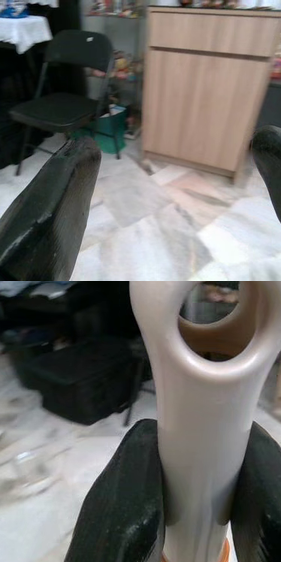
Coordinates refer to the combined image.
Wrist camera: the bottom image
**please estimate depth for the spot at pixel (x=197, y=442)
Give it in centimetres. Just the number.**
6.2

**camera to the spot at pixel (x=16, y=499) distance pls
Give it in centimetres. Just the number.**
110.8

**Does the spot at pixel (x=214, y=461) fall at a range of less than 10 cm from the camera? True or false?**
true

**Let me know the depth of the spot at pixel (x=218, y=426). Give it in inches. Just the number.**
2.4

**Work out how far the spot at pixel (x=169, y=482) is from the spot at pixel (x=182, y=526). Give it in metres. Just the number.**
0.015

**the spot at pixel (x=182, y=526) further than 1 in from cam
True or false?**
true

